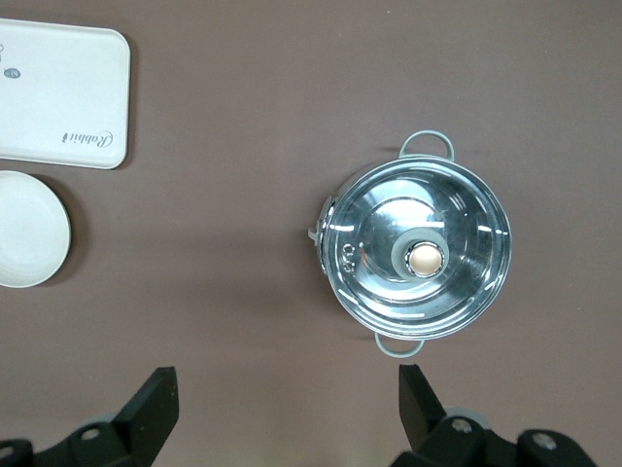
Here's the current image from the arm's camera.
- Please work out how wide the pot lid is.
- 238 millimeters
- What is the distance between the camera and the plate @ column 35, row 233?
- 648 millimeters
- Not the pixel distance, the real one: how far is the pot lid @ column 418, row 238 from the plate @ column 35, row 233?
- 641 millimeters
